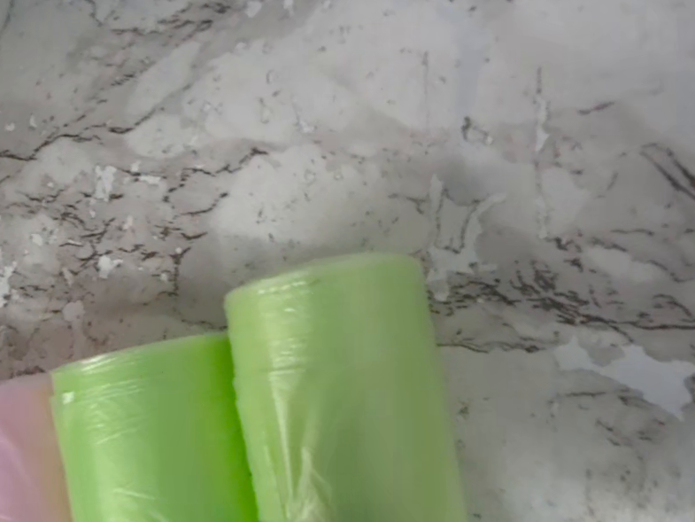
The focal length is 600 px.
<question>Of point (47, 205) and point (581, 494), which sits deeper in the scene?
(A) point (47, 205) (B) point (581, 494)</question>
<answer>A</answer>
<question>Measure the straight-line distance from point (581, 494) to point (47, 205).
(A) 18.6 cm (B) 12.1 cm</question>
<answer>A</answer>
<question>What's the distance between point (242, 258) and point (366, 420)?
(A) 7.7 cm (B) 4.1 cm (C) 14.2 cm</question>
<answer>A</answer>
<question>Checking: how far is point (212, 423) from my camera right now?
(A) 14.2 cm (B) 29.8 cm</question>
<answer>A</answer>
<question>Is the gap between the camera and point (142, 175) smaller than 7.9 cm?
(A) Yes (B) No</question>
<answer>B</answer>
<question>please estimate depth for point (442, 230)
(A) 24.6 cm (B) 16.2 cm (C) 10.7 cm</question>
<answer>B</answer>
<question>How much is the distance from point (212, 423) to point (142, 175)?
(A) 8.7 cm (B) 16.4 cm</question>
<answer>A</answer>
